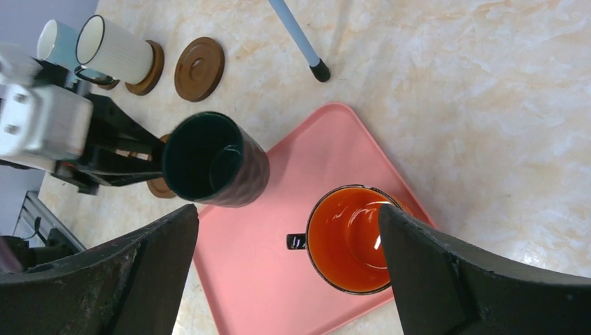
Question: Check which of the point at (116,263) and the point at (343,85) is farther from the camera.
Answer: the point at (343,85)

Question: Camera distance of the point at (488,264) (cm)?
Answer: 7.6 centimetres

Question: Could you work out the distance between the point at (569,95) and the point at (56,109) (cm)?
Answer: 38.8 centimetres

